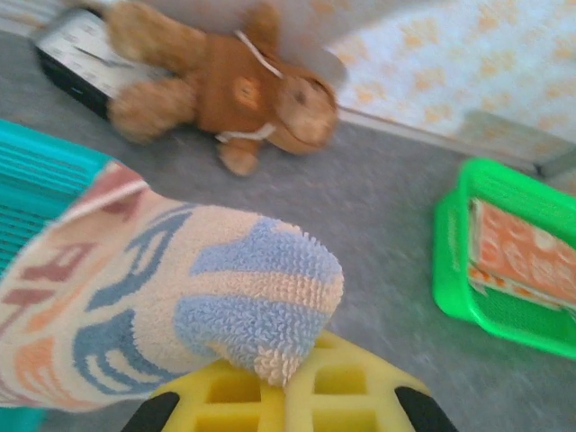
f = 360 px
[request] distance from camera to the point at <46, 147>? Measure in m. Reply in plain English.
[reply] The distance from the camera to the point at <46, 147> comes out to 0.315 m.
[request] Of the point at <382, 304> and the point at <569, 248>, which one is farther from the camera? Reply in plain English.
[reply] Of the point at <569, 248> and the point at <382, 304>, the camera is farther from the point at <569, 248>.
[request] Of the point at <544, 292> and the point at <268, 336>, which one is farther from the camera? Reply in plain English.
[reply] Looking at the point at <268, 336> and the point at <544, 292>, the one further back is the point at <544, 292>.
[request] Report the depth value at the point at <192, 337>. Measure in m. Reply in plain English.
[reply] Relative to the camera, the point at <192, 337> sits at a depth of 0.078 m.
